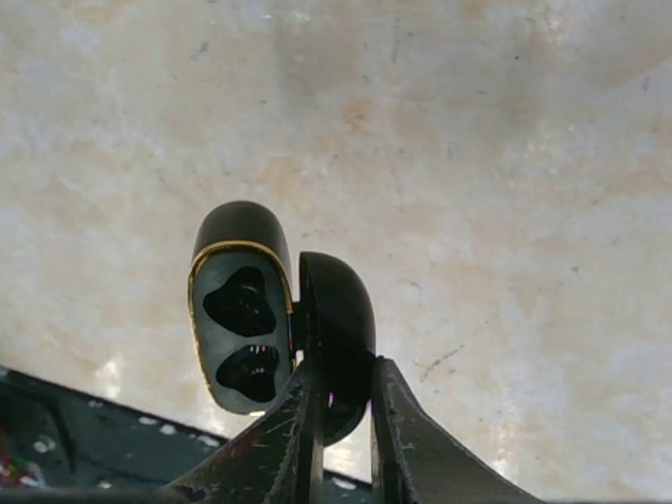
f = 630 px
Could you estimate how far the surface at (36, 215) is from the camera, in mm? 365 mm
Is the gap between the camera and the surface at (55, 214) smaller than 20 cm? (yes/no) no
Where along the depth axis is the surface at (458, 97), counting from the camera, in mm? 229 mm
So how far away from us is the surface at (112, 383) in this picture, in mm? 411 mm
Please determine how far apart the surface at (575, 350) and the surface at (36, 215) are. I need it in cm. 29.9 cm
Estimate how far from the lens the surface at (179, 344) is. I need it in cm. 36.3 cm
